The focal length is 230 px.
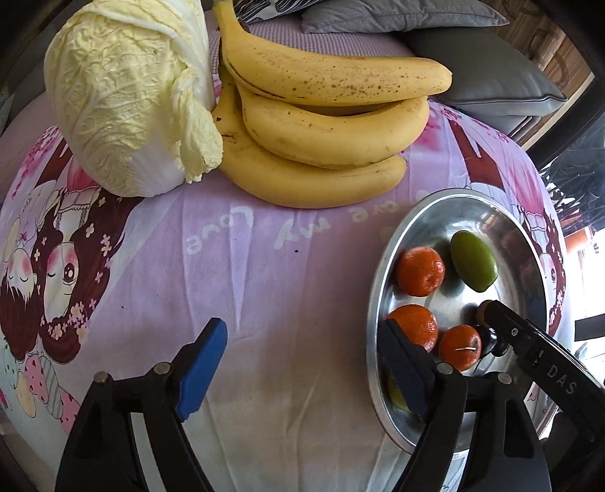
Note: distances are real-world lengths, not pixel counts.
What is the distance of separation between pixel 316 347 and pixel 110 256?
188 millimetres

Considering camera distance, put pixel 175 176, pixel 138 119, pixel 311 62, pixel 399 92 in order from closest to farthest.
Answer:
pixel 138 119
pixel 311 62
pixel 399 92
pixel 175 176

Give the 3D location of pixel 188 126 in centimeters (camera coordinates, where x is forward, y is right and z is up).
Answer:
(8.3, -5.1, 6.1)

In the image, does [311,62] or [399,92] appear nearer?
[311,62]

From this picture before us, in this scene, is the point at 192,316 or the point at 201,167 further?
the point at 192,316

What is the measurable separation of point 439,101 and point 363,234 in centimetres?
32.2

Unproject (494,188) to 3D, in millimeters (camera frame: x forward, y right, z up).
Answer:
(214, 253, 94)

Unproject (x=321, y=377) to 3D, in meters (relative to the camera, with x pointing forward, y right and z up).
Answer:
(0.147, 0.014, -0.082)

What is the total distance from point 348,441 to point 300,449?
0.036 meters

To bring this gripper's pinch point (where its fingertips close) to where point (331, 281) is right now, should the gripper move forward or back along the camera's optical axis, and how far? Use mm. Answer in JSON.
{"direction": "forward", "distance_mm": 35}

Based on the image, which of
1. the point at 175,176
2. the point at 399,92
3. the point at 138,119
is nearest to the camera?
the point at 138,119

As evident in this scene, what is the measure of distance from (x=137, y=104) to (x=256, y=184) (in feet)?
0.324

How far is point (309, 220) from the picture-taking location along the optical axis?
178 millimetres

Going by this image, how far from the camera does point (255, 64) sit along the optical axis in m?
0.092

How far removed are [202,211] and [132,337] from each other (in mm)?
116

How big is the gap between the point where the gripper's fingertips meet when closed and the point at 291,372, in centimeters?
4.6

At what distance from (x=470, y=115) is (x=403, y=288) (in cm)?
37.3

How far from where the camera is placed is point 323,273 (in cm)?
16.6

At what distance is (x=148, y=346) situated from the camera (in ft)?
0.454

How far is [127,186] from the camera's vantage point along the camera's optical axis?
0.124 m

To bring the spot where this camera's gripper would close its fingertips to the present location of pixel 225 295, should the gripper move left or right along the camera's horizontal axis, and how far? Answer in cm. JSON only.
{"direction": "left", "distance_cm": 5.3}

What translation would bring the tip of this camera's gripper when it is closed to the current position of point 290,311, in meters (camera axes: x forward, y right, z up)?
(0.027, -0.007, 0.000)

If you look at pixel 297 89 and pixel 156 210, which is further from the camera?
pixel 156 210

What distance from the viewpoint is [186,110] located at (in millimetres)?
79

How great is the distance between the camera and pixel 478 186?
209mm

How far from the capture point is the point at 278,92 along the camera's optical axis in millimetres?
109

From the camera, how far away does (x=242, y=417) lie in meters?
0.133
